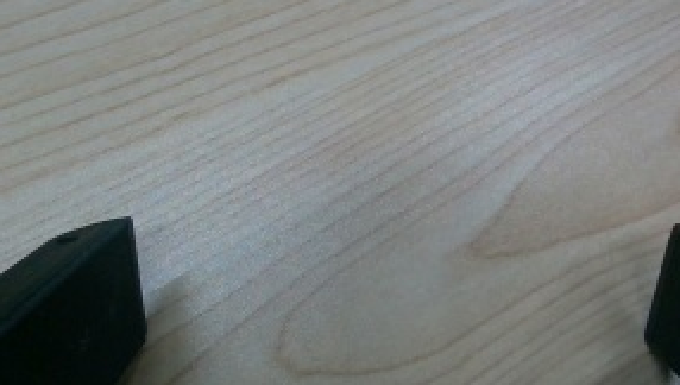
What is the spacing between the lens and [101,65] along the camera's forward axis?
125 mm

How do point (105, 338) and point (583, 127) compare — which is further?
point (583, 127)

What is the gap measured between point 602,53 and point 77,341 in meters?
0.126

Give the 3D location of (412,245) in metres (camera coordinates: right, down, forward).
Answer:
(0.015, 0.011, 0.103)

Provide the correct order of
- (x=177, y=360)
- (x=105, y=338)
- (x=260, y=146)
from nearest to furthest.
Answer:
1. (x=105, y=338)
2. (x=177, y=360)
3. (x=260, y=146)

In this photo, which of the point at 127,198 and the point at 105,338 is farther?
the point at 127,198

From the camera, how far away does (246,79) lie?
123 millimetres

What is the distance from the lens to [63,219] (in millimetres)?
107

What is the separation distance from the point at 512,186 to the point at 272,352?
0.060 m

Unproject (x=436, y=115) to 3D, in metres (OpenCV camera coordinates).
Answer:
(0.022, -0.017, 0.118)

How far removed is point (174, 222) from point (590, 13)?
11.3cm

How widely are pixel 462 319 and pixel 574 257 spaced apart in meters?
0.027

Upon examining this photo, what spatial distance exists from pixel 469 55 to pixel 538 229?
4.6cm

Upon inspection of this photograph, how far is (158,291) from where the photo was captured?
10.0 centimetres

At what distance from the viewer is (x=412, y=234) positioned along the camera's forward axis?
10.5cm

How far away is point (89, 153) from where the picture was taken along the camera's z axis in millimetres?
114

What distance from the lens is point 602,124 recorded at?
11.6 centimetres

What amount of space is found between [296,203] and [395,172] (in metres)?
0.022

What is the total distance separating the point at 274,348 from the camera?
0.310ft

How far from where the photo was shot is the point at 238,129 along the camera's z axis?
11.6cm

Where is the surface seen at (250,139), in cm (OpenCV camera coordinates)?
(-2.0, -1.2, 11.5)

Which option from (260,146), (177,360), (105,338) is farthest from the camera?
(260,146)

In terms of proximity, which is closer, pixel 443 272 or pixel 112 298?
pixel 112 298
